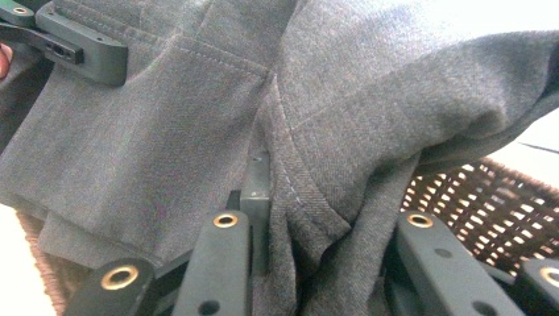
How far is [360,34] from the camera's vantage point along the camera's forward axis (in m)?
0.079

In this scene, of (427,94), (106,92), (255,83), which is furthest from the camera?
(106,92)

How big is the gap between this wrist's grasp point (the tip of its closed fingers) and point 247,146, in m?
0.037

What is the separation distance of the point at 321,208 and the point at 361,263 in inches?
0.64

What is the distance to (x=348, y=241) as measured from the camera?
0.073 m

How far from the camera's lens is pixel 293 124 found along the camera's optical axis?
84mm

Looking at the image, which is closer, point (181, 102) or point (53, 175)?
point (181, 102)

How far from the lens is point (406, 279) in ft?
0.214

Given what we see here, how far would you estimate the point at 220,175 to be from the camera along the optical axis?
0.148 metres

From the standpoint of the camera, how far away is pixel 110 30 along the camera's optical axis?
0.149 meters

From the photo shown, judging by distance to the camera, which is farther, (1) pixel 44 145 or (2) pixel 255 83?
(1) pixel 44 145

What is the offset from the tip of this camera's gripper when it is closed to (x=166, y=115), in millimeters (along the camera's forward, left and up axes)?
(32, 66, 28)

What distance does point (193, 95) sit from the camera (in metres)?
0.141

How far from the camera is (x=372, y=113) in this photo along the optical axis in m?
0.069

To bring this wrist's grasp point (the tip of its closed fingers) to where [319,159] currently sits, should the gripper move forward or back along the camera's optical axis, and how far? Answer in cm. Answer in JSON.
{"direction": "back", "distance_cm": 3.7}

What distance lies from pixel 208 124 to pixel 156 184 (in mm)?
47

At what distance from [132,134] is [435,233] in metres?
0.149

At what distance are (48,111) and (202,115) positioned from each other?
10.3 cm

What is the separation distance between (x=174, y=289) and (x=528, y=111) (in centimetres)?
9.4

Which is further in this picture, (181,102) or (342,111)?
(181,102)

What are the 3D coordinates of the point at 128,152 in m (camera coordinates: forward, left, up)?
(0.157, 0.083, 0.003)

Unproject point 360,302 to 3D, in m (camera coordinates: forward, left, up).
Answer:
(0.066, -0.019, -0.034)

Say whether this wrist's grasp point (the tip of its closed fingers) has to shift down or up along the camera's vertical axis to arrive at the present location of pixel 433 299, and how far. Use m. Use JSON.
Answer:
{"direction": "down", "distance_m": 0.019}

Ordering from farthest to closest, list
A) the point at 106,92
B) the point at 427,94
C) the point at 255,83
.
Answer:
the point at 106,92
the point at 255,83
the point at 427,94

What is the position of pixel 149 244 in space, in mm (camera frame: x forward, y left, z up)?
(165, 75, -50)

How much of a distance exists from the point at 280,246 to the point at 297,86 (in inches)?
1.87

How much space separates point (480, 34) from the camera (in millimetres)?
64
